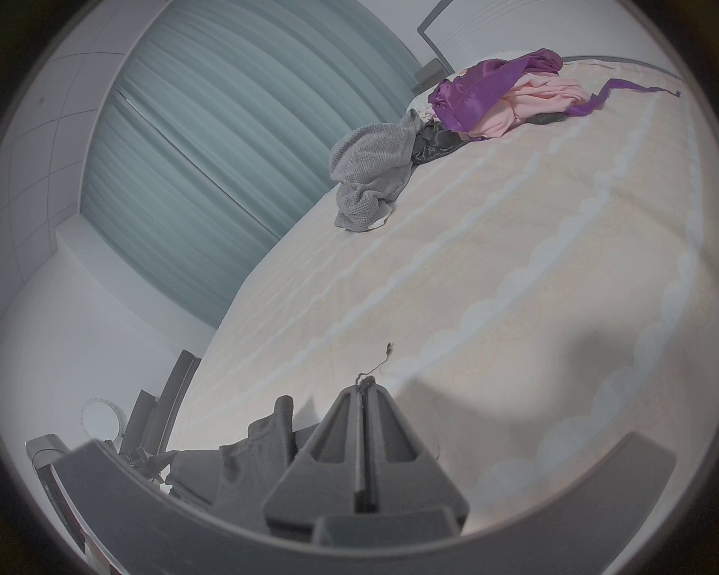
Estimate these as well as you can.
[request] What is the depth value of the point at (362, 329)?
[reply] I'd say 16.4 centimetres.
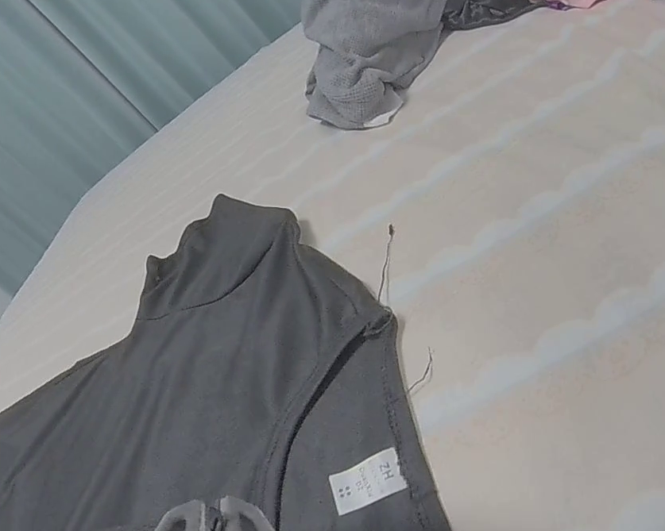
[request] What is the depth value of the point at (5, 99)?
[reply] I'd say 135.4 centimetres.
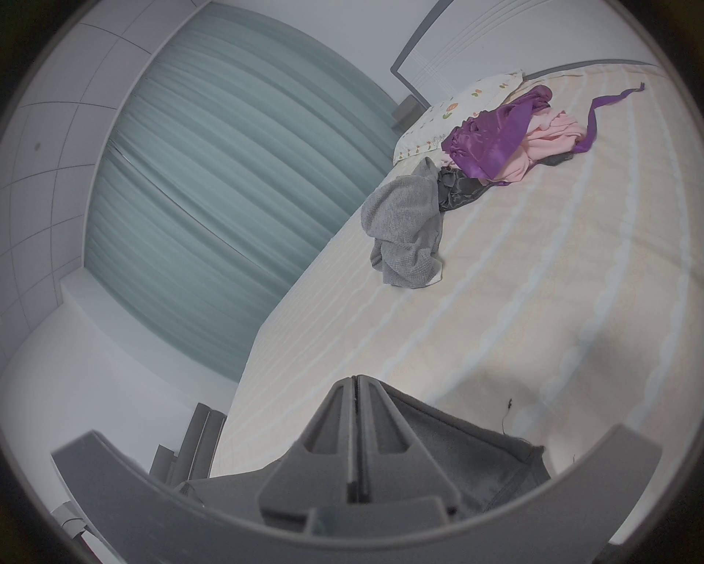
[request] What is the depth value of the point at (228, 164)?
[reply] I'd say 106.8 centimetres.
